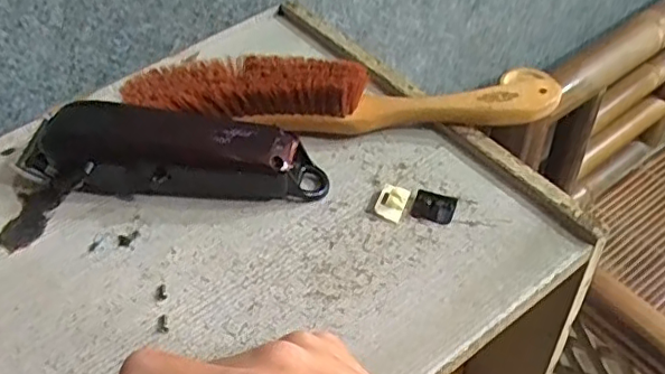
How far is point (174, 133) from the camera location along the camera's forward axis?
1.183ft

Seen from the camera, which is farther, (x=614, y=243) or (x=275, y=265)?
(x=614, y=243)

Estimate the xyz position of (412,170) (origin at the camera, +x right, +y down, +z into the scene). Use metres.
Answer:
(0.048, -0.010, 0.383)

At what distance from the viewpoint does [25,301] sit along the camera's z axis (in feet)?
1.12

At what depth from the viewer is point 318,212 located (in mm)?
368

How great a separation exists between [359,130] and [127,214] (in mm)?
148

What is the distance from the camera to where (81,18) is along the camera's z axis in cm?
45.4

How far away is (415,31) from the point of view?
0.69 metres

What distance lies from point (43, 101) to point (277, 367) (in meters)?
0.33

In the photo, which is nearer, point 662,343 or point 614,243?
point 662,343

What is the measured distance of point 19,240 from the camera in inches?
14.54

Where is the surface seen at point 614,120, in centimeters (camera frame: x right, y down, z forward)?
(45.7, -10.8, 103.9)

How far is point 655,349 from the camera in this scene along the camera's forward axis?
2.659ft

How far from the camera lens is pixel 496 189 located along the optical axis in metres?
0.37

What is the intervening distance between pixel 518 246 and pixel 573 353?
2.412 feet

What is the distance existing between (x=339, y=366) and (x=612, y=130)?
3.086ft

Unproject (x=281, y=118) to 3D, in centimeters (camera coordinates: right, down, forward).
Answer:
(-3.2, -4.3, 39.8)

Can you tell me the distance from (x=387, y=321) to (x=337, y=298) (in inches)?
1.15

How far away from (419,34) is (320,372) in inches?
20.33

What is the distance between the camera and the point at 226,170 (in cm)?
35.7

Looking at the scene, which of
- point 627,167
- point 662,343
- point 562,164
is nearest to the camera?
point 662,343

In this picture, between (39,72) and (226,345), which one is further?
(39,72)

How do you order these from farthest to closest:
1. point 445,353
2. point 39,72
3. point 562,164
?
point 562,164 → point 39,72 → point 445,353
